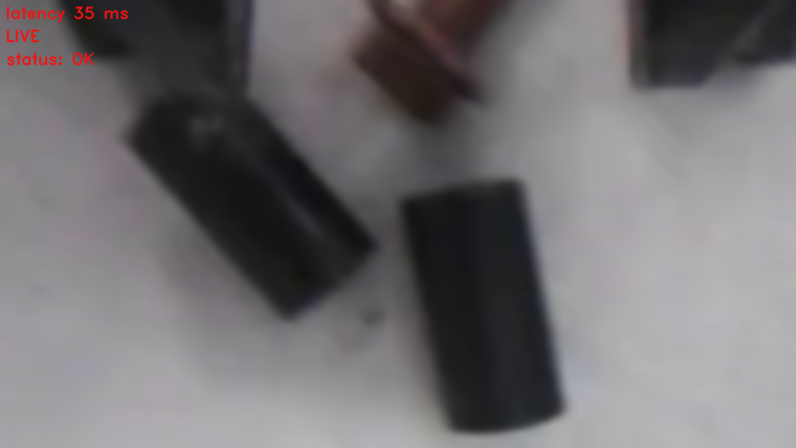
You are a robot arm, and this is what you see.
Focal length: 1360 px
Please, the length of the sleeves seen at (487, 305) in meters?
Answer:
I'd put the sleeves seen at (487, 305) at 0.038 m.
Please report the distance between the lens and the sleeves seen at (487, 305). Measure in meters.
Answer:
The depth is 0.207 m.
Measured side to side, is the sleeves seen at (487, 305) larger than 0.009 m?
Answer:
yes
